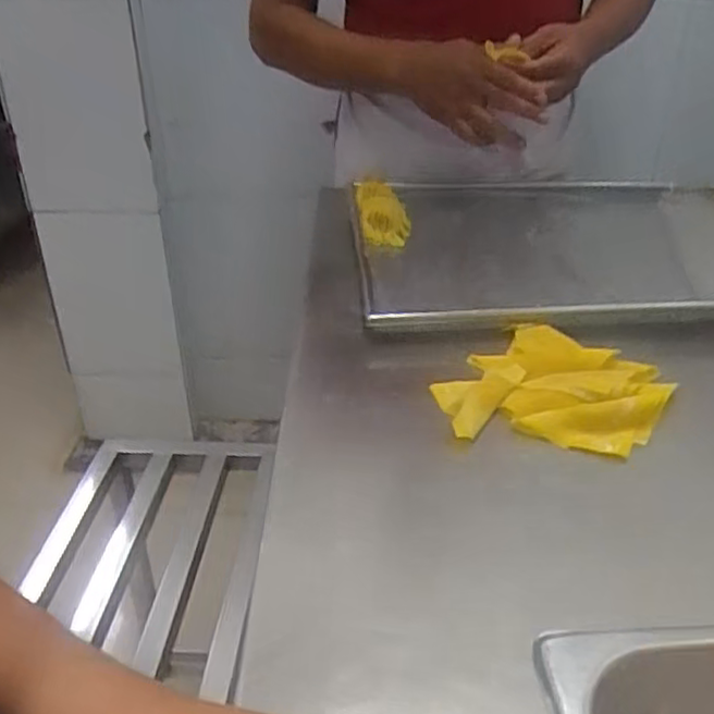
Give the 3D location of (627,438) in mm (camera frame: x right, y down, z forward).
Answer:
(214, 64, 579)

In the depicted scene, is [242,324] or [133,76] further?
[242,324]

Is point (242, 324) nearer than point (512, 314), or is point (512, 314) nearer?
point (512, 314)

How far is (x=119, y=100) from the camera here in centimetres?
133.7

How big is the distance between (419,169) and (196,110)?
430 millimetres

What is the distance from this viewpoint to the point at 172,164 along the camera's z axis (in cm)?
140.4

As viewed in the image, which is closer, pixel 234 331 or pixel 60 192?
pixel 60 192

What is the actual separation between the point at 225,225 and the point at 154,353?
0.316 m

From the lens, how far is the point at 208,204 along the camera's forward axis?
1475 mm

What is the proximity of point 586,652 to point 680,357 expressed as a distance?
1.548 ft

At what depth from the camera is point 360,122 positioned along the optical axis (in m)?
1.065

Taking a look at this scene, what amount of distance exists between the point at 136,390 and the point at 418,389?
112.5 cm

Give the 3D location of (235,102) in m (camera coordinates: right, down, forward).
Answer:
(-0.197, -0.413, 1.191)

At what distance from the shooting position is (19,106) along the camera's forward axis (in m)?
1.433

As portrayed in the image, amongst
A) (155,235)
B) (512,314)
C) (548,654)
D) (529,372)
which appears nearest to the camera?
(548,654)

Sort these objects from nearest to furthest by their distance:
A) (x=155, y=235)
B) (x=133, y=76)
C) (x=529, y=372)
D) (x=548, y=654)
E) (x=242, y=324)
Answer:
(x=548, y=654) → (x=529, y=372) → (x=133, y=76) → (x=155, y=235) → (x=242, y=324)

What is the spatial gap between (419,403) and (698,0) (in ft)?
3.678

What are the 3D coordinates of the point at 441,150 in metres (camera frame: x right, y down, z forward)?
(0.120, -0.293, 1.043)

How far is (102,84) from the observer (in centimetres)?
133.3

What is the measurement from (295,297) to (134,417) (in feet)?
1.532

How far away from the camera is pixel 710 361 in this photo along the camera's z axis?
73.4 centimetres

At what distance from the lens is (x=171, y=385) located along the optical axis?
5.217ft

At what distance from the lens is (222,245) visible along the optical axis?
5.066 ft
